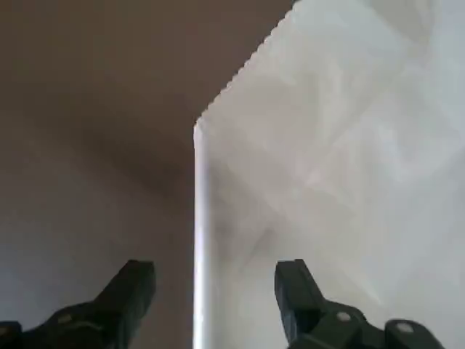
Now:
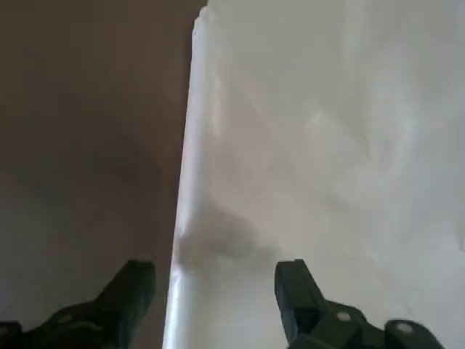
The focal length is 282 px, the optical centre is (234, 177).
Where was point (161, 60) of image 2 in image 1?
[172, 158]
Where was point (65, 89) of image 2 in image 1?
[107, 188]
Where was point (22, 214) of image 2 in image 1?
[87, 278]
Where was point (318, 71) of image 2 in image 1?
[301, 148]
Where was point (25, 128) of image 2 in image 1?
[83, 218]
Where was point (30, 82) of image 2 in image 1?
[83, 186]
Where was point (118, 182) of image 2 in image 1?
[150, 250]
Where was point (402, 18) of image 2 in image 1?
[374, 93]
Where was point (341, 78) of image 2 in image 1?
[323, 151]
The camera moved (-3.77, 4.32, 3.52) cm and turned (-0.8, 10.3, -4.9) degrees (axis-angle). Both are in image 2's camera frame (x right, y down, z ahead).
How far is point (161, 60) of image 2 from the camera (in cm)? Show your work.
In image 1: (172, 158)
Lens distortion: small
Corrected for the turn = (172, 158) rotated by (0.8, -10.3, 4.9) degrees = (118, 145)
Disparity in y = 145 - 60 = 85 px
Pixels from centre = 145 - 177 = -32 px
Depth = (focal length · move down - pixels from centre · move ahead) / disparity = (282 · 4.32 - (-32) · 3.52) / 85 = (1218.24 - (-112.64)) / 85 = 1330.88 / 85 = 15.7 cm
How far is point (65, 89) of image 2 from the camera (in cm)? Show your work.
In image 1: (107, 188)
Lens distortion: small
Corrected for the turn = (107, 188) rotated by (0.8, -10.3, 4.9) degrees = (40, 171)
Disparity in y = 171 - 89 = 82 px
Pixels from centre = 171 - 177 = -6 px
Depth = (focal length · move down - pixels from centre · move ahead) / disparity = (282 · 4.32 - (-6) · 3.52) / 82 = (1218.24 - (-21.12)) / 82 = 1239.36 / 82 = 15.1 cm
